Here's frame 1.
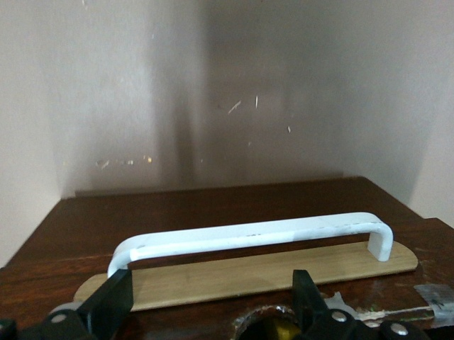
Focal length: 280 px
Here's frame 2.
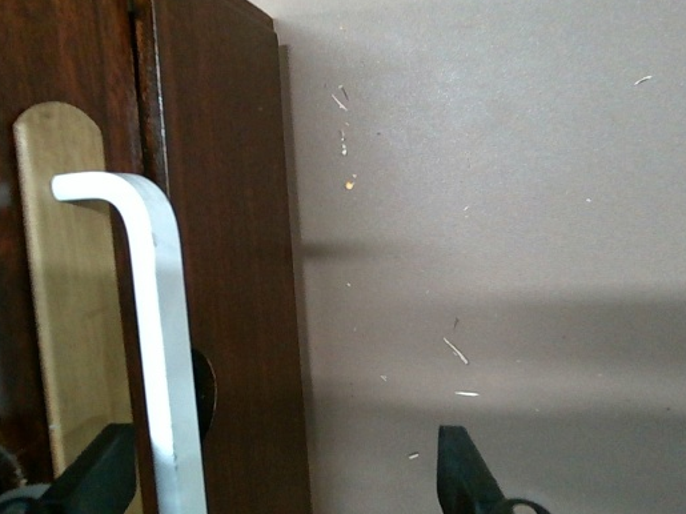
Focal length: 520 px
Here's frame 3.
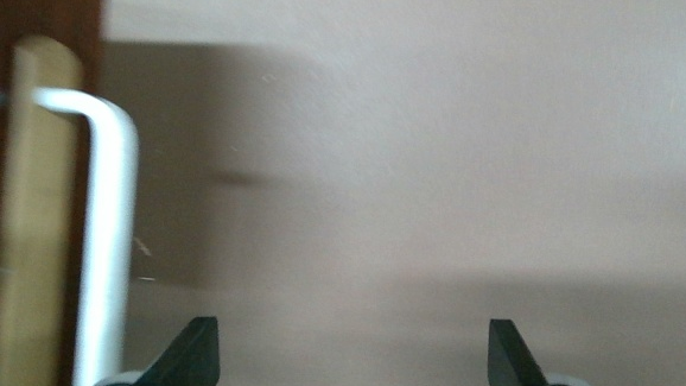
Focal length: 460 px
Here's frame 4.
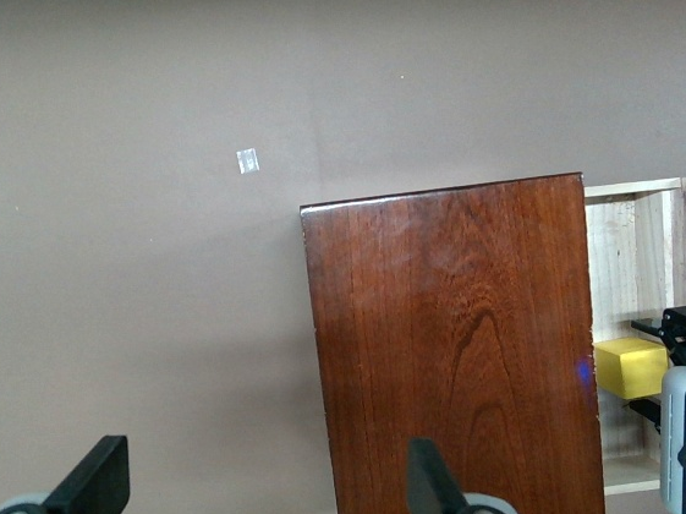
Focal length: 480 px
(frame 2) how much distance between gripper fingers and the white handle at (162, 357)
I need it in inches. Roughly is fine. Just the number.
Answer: 2
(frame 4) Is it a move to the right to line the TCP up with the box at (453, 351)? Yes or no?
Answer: Yes.
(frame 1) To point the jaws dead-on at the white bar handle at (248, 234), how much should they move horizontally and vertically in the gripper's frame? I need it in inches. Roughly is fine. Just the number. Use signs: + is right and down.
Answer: [+1, -1]
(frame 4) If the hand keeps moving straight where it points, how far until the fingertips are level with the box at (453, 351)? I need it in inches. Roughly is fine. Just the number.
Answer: 11
